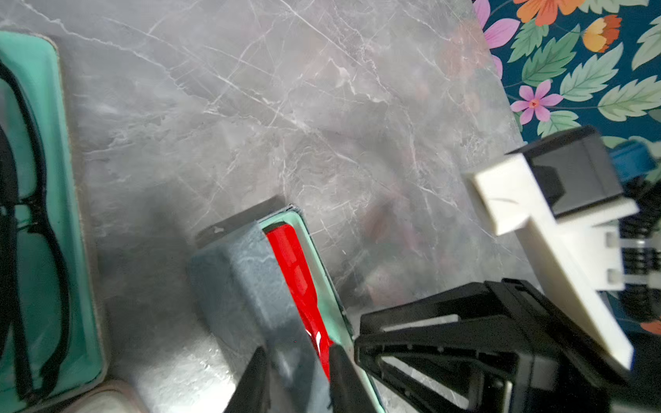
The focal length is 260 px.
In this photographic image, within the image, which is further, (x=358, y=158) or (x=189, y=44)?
(x=358, y=158)

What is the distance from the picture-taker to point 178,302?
14.4 centimetres

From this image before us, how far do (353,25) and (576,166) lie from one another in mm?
230

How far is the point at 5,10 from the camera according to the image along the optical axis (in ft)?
0.405

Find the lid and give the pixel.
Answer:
[250, 299]

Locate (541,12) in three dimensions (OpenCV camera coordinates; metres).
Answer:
(0.306, -0.267, 0.422)

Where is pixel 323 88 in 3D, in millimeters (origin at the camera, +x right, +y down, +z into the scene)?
(-7, -97, 231)

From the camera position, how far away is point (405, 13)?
1.045 feet

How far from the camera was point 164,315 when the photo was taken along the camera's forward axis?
14.0 centimetres

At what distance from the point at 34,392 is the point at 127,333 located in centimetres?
3.9

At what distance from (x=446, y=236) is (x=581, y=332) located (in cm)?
17.1

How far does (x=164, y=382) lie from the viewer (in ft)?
0.442

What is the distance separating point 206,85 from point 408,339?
7.57 inches

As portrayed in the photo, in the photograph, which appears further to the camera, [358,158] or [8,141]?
[358,158]

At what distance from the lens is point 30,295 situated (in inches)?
4.18

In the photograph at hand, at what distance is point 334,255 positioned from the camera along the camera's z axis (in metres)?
0.207

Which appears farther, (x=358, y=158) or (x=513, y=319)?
(x=358, y=158)

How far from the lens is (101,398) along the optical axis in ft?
0.363
